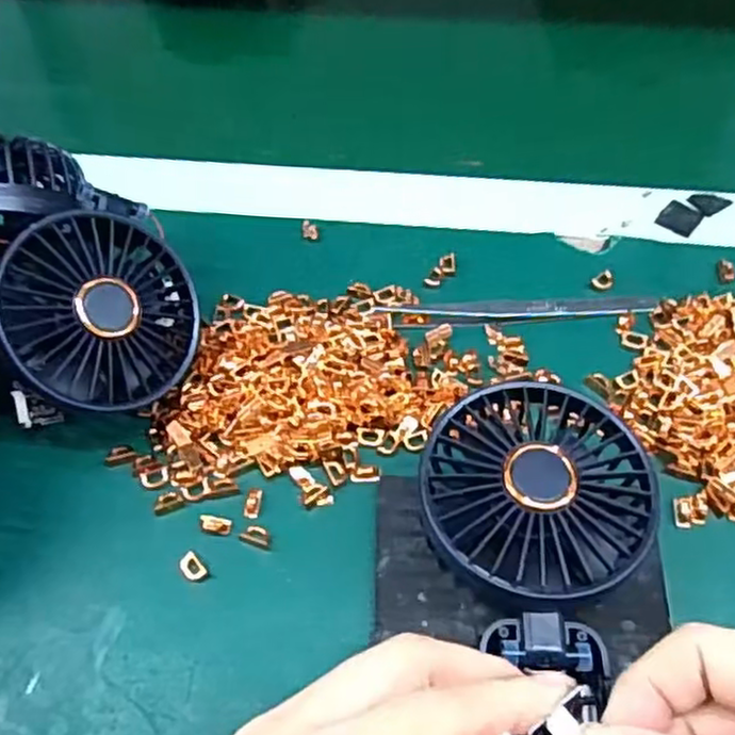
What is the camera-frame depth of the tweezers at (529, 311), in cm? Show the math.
Edge pixels: (368, 313), (658, 302)
Real size parallel to the image plane: about 14.8 cm
Apparent size = sqrt((658 - 368)^2 + (313 - 302)^2) = 290 px
Focal length: about 740 px
Depth = focal length * real size / apparent size = 740 * 14.8 / 290 = 37.8 cm
